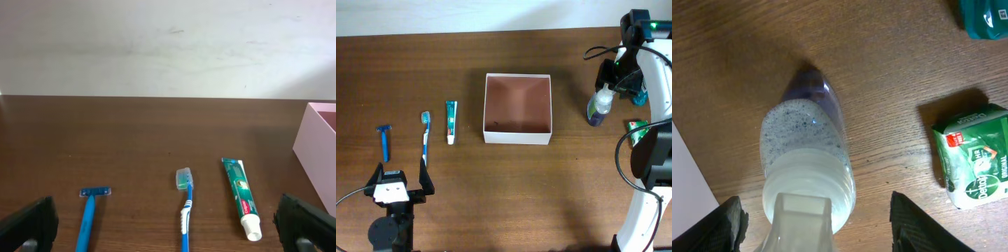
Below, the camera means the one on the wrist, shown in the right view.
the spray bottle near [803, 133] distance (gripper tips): 0.04 m
